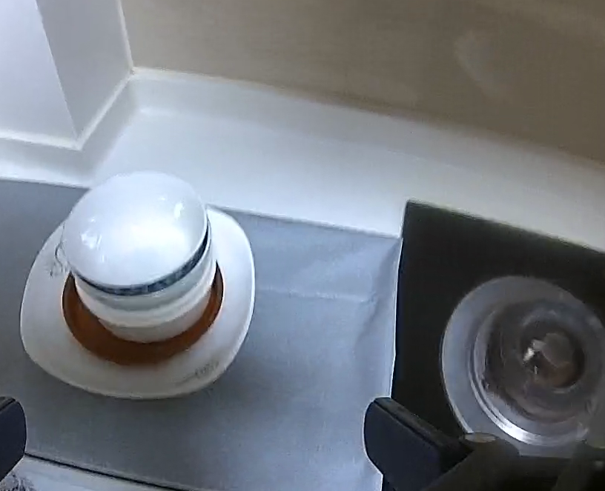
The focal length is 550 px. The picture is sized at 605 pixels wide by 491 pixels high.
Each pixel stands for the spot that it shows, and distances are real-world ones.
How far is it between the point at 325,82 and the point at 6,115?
376 mm

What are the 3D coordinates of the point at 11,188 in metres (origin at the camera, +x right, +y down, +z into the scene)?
(-0.337, -0.070, 0.580)

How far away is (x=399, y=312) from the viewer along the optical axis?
0.503 m

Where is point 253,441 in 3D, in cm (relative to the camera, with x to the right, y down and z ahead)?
(-3.6, 15.8, 42.6)

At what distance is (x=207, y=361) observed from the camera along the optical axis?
46.2 centimetres

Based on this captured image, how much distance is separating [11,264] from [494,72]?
55.6 centimetres

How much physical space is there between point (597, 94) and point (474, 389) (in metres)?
0.355

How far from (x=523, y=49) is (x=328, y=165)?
254mm

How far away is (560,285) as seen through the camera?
0.528 meters

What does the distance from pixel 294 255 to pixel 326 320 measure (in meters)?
0.078

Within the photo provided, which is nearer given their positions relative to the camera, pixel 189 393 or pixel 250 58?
pixel 189 393

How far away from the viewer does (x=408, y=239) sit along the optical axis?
554 mm

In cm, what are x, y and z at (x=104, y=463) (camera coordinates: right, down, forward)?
(-15.7, 17.9, 40.5)

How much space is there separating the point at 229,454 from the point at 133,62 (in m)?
0.490

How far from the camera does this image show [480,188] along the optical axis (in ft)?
1.953

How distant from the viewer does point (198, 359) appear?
1.515ft

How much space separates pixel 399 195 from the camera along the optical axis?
1.919ft

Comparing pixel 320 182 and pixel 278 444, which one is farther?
pixel 320 182

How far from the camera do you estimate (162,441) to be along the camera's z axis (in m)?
0.421

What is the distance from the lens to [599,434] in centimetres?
43.1

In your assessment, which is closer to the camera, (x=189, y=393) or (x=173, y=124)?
(x=189, y=393)
